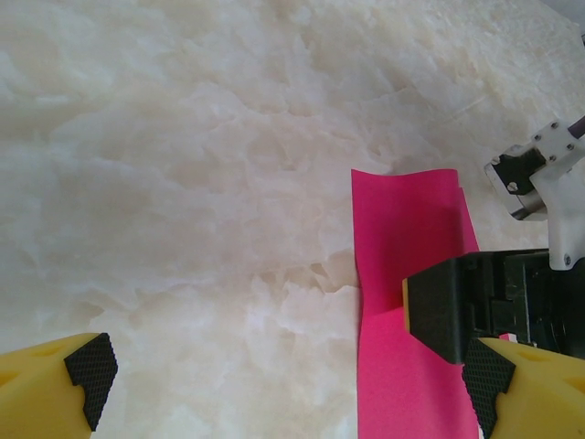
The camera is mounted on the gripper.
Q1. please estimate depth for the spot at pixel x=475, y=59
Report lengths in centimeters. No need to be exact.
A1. 41 centimeters

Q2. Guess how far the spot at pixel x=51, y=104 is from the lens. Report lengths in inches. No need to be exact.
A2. 7 inches

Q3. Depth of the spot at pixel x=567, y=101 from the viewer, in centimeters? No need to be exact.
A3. 52 centimeters

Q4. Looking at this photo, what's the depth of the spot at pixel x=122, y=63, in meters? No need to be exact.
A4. 0.20 meters

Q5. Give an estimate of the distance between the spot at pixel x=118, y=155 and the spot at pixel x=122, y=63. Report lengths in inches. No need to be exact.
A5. 2 inches

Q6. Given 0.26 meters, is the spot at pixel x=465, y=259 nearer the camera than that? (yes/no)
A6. Yes

